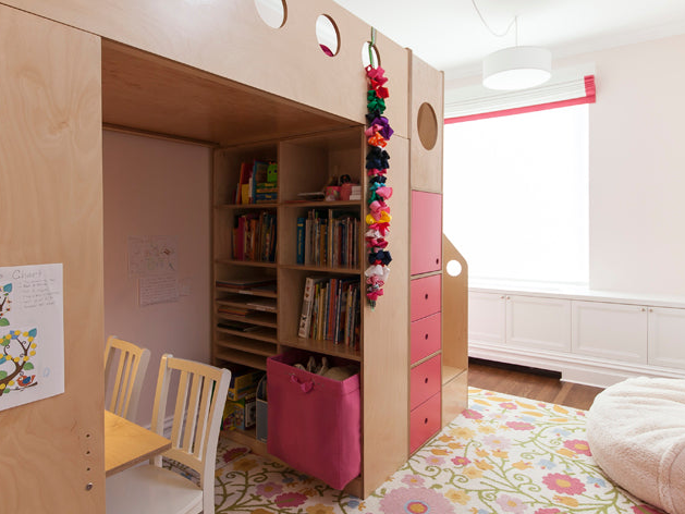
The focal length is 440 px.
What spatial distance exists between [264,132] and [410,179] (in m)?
0.90

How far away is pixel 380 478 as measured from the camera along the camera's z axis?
2.31 meters

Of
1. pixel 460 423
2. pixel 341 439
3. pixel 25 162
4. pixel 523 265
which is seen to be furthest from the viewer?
pixel 523 265

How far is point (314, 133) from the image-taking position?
7.60 ft

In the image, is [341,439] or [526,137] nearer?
[341,439]

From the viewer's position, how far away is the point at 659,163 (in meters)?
3.49

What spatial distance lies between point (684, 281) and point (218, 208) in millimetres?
3591

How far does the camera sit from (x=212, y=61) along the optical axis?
1.33m

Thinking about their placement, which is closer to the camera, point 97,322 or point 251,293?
point 97,322

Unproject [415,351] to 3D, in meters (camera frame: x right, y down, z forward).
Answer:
(0.41, 0.51, 2.51)

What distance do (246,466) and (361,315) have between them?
1.13 metres

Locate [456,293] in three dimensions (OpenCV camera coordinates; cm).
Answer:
(81, 24, 313)

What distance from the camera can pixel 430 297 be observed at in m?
2.62

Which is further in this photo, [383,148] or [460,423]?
[460,423]

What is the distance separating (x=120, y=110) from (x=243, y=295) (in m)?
1.37

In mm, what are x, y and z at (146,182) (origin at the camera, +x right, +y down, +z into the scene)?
(-1156, -457, 2624)

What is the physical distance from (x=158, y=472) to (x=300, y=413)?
70 cm

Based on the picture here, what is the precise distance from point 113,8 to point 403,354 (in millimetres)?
1982

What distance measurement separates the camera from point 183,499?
5.26ft

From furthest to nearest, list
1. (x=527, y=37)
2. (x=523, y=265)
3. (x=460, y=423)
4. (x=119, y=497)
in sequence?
1. (x=523, y=265)
2. (x=527, y=37)
3. (x=460, y=423)
4. (x=119, y=497)

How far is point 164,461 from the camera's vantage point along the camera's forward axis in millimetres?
2249

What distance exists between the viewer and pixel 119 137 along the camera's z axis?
2481 mm

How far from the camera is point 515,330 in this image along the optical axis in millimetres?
3993
